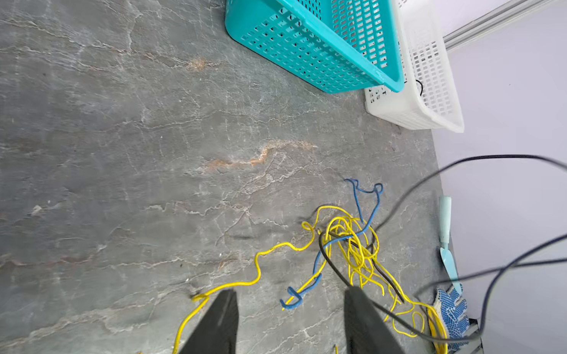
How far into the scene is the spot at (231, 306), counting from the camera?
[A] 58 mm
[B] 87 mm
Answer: [B]
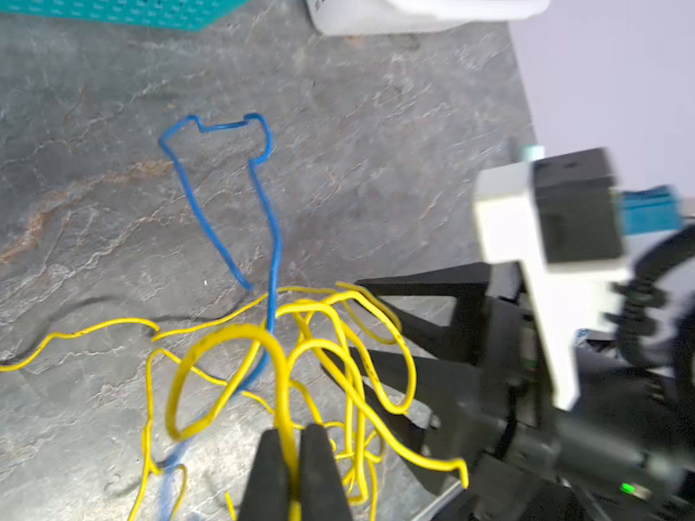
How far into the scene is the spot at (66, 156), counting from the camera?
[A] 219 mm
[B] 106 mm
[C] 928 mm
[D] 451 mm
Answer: [A]
